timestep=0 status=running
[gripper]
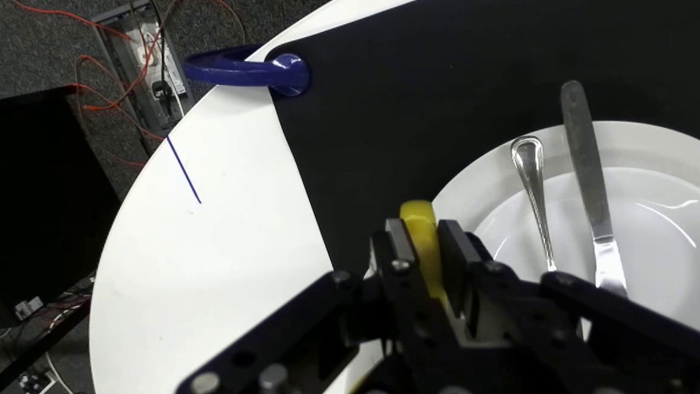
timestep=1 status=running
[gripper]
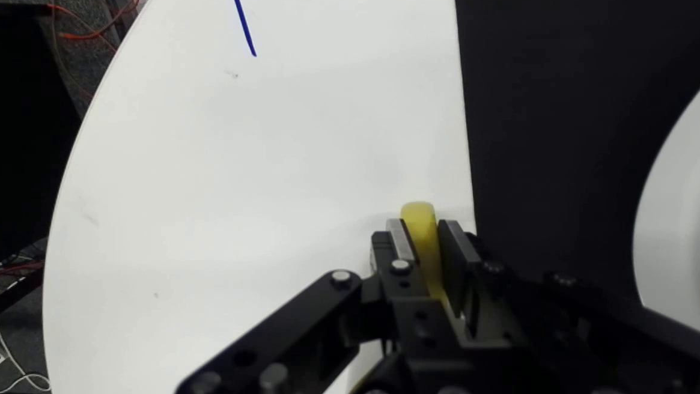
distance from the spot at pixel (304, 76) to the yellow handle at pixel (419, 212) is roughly 99 millimeters
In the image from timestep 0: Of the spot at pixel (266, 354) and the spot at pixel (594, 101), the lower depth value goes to the spot at pixel (266, 354).
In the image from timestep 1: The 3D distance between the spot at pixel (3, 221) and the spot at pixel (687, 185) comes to 1104 millimeters.
